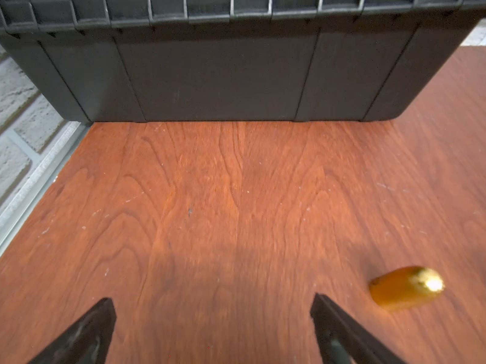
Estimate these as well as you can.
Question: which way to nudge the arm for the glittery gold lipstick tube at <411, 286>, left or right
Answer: right

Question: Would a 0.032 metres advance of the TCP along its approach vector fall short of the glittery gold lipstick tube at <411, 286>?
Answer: no

